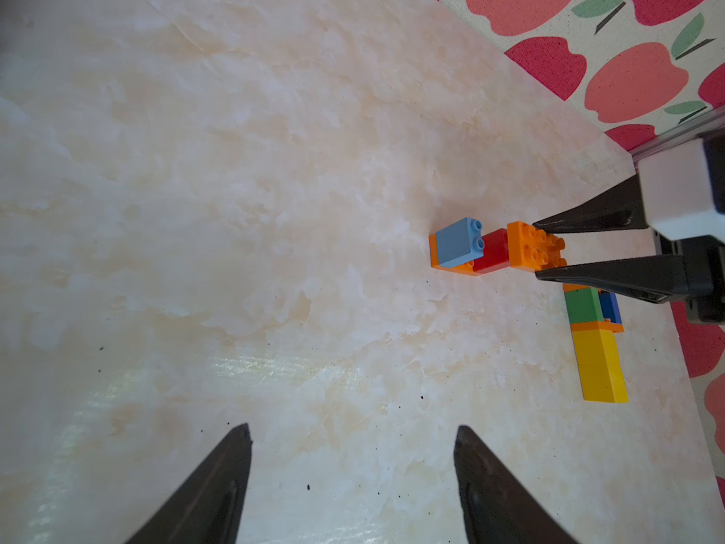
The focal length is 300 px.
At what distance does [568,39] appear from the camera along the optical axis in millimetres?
511

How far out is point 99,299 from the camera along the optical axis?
162 mm

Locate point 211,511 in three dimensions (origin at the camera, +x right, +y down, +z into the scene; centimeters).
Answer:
(-3.5, 5.2, 7.0)

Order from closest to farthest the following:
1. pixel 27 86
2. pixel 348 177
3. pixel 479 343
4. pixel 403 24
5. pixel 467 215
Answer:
pixel 27 86 → pixel 348 177 → pixel 479 343 → pixel 467 215 → pixel 403 24

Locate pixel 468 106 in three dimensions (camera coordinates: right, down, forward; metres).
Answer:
(0.139, -0.204, 0.401)

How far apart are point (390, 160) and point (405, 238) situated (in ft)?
0.251

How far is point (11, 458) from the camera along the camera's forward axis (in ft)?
0.438

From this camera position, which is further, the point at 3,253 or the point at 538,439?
the point at 538,439

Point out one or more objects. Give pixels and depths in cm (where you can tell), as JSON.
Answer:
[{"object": "yellow stem", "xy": [599, 366], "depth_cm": 37.0}, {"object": "red brick", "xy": [493, 250]}, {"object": "light blue brick", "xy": [457, 243], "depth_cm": 27.3}]

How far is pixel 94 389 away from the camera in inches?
6.03

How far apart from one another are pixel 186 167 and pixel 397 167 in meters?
0.190

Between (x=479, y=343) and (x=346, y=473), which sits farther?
(x=479, y=343)

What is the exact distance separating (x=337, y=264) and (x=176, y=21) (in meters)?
0.210

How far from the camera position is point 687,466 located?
47.9 centimetres

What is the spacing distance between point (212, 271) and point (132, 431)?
9.1 centimetres

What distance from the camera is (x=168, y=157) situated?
196 millimetres

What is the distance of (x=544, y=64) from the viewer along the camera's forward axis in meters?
0.547

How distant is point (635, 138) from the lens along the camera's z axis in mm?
705
